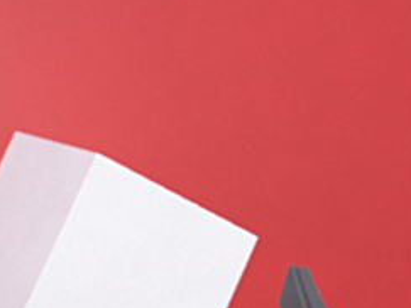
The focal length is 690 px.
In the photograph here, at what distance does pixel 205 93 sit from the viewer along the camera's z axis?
0.726 feet

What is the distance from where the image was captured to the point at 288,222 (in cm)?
24.9

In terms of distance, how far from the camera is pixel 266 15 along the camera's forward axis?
0.23 m

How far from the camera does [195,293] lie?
6.51 inches

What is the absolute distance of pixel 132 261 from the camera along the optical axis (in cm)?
15.4

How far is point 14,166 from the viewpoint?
0.576 feet

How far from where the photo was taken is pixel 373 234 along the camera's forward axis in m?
0.27
